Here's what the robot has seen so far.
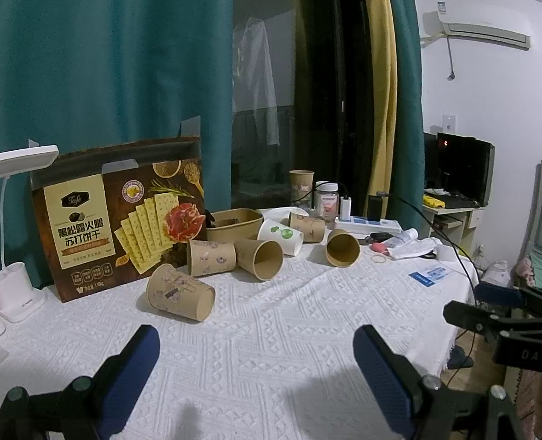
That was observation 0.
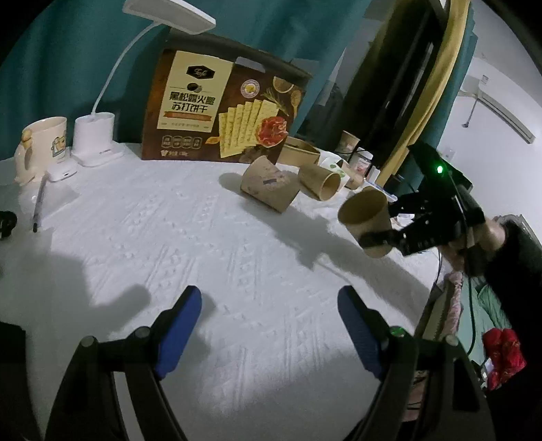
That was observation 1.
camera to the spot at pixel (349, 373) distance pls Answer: 169 mm
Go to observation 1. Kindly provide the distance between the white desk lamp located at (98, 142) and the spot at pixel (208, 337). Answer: 383 mm
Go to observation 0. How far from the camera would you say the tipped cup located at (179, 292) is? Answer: 340 mm
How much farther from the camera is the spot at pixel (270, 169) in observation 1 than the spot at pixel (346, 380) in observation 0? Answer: 85 mm
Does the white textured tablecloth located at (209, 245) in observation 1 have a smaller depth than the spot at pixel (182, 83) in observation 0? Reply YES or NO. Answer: YES
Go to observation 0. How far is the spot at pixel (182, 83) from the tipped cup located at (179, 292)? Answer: 463 mm
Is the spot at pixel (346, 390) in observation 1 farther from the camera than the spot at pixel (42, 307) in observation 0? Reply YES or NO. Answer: NO
